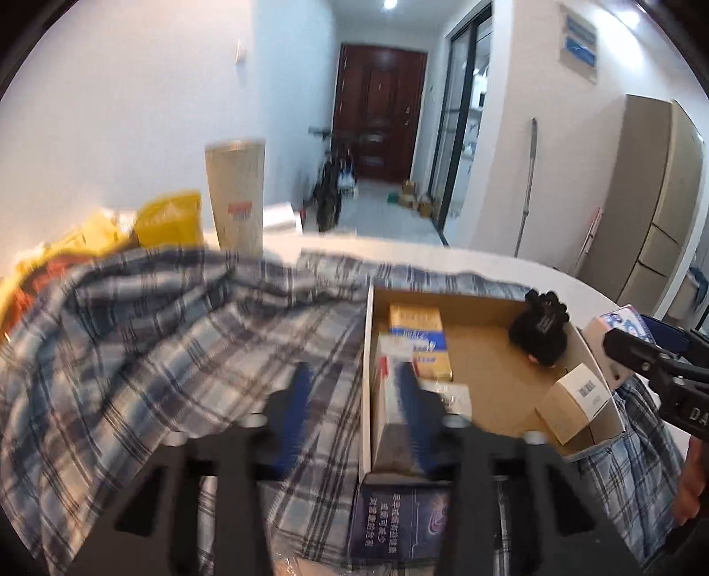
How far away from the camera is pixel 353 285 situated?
324mm

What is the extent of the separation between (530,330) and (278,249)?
1.181ft

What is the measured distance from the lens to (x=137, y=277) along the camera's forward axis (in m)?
0.20

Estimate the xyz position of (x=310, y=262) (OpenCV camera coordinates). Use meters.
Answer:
(-0.061, -0.051, 0.374)

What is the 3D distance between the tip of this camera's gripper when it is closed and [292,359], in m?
0.12

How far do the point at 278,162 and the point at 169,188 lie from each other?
3.749 feet

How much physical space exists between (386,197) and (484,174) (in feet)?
6.89

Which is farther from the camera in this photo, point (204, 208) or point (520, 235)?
point (520, 235)

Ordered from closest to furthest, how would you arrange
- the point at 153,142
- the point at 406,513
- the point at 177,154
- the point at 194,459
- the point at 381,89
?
1. the point at 194,459
2. the point at 406,513
3. the point at 153,142
4. the point at 177,154
5. the point at 381,89

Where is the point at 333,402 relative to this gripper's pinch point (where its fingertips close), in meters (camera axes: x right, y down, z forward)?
(-0.016, 0.046, 0.072)

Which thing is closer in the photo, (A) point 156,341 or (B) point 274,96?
(A) point 156,341

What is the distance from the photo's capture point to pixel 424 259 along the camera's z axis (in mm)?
424

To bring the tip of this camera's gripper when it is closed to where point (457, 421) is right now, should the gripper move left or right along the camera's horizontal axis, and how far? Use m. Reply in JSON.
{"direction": "right", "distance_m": 0.032}

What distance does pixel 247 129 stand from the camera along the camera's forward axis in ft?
3.52

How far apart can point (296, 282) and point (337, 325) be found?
0.07 metres

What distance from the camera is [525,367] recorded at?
0.24m

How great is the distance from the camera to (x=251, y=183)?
12.04 inches

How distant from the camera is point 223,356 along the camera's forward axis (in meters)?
0.23

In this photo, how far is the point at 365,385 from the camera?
0.17m

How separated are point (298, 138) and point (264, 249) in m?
2.03

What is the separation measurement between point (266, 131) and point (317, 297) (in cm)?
147.2

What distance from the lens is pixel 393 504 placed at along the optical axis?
127 millimetres

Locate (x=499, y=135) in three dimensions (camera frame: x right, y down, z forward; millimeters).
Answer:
(746, -842, 1071)

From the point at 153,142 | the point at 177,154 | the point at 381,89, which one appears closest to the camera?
the point at 153,142

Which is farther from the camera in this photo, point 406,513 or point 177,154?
point 177,154

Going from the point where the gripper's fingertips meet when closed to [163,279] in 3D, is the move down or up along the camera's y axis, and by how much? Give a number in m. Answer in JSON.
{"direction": "up", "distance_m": 0.054}

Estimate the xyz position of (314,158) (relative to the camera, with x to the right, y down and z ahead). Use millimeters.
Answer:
(-439, -1564, 2719)
